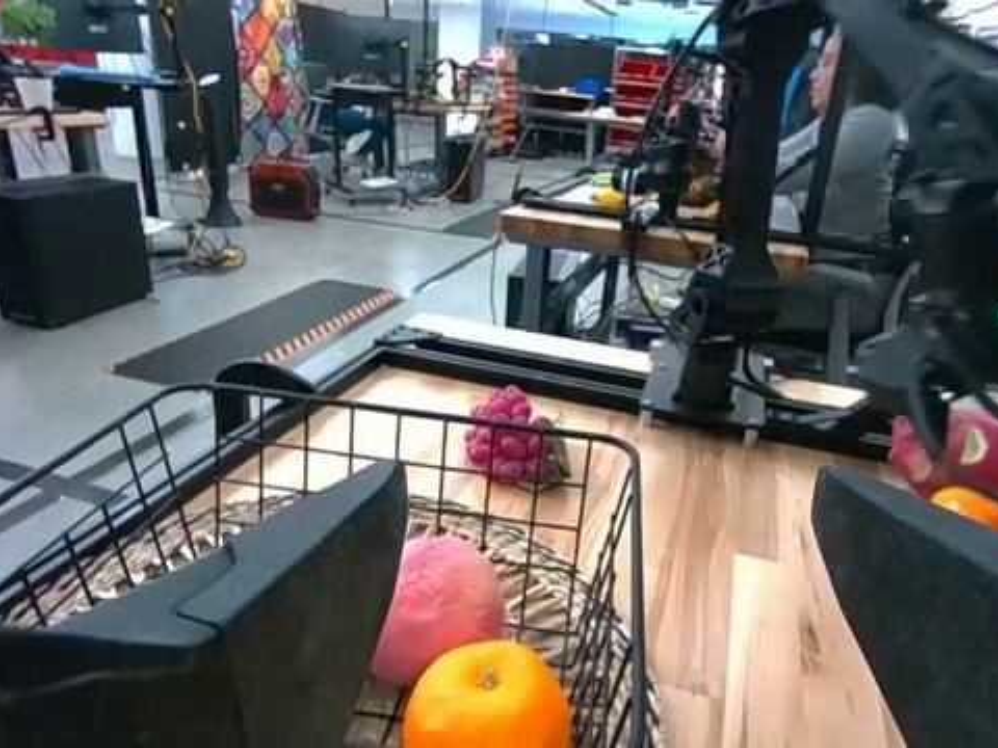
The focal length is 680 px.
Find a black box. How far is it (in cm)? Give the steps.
Position in the image: (65, 246)
Edges: (50, 177), (76, 320)
Size in the image = √((76 − 50)² + (320 − 177)²) = 145 px
True size ≈ 61.2 cm
Distance = focal length × true size ÷ size in the image = 680 × 61.2 ÷ 145 = 287.0 cm
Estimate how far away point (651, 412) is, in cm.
68.8
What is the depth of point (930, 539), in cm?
7.8
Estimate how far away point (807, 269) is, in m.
1.550
